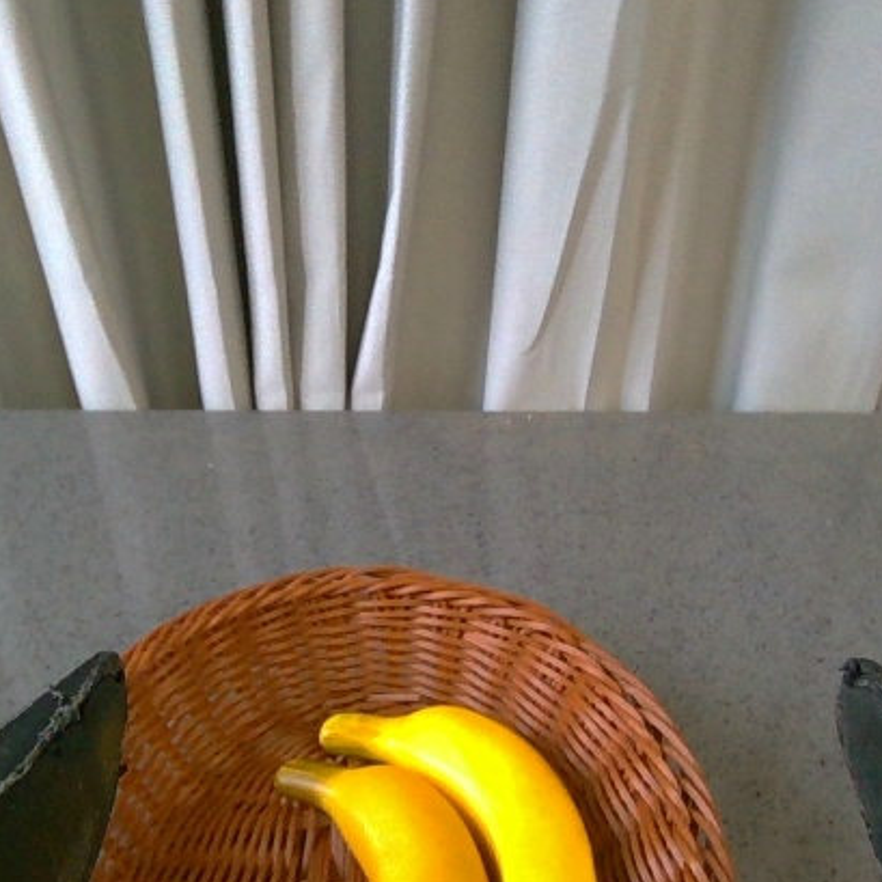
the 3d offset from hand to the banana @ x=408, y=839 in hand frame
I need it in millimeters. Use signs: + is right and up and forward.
[-10, -177, +114]
